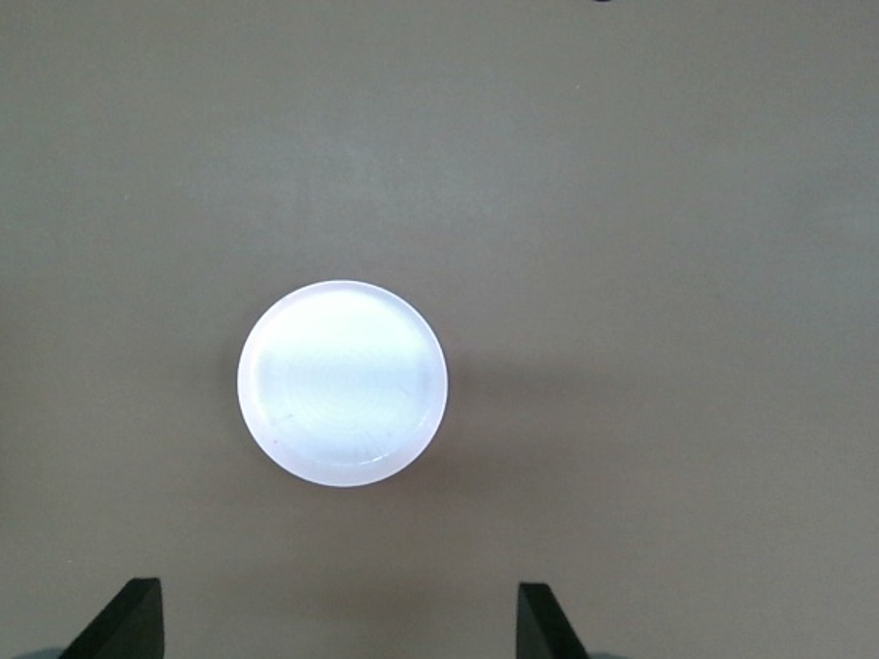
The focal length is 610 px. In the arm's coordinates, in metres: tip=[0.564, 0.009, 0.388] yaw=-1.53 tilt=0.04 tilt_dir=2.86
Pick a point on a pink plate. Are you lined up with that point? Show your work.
Pink plate: pixel (342, 384)
Where the gripper would land: (373, 379)
Error right in the image ~ -0.028 m
Error up in the image ~ -0.005 m
Image right, in the arm's axes = (cos(yaw), sin(yaw)) = (cos(-1.53), sin(-1.53)) = (0.041, -0.999)
Image up, in the arm's axes = (-sin(yaw), cos(yaw)) = (0.999, 0.041)
Move = error right * image right + error up * image up = -0.028 * (0.041, -0.999) + (-0.005) * (0.999, 0.041) = (-0.006, 0.028) m
New position = tip + move = (0.564, 0.009) + (-0.006, 0.028) = (0.558, 0.037) m
Distance to move = sqrt((-0.006)**2 + 0.028**2) = 0.029 m
Lined up (within 0.02 m)? 0.029 >= 0.02, so no
